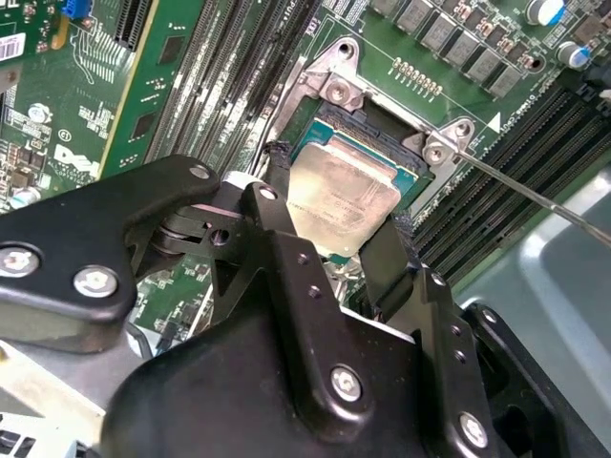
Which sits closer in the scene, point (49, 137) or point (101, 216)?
point (101, 216)

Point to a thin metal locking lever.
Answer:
(535,191)

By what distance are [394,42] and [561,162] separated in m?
0.086

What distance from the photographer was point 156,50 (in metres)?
0.113

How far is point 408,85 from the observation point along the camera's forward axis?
14.0 centimetres

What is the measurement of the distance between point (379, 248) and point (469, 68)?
0.073 metres

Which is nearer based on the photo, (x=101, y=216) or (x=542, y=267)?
(x=101, y=216)

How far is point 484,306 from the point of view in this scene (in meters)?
0.119

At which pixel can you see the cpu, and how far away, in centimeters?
[344,191], 14.2 centimeters

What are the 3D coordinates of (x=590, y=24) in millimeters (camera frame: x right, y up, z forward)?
(97, 69, 127)

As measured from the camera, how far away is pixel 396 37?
0.431 ft

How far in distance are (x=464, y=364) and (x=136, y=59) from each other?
11.7cm

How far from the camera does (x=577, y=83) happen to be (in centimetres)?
12.9

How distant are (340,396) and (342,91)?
110 millimetres

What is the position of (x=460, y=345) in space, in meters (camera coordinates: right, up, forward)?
(0.037, -0.028, 0.090)

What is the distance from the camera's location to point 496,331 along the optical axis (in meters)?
0.109

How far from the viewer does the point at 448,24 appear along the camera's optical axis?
125mm

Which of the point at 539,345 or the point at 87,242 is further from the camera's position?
the point at 539,345

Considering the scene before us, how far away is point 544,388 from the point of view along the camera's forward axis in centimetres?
9.3
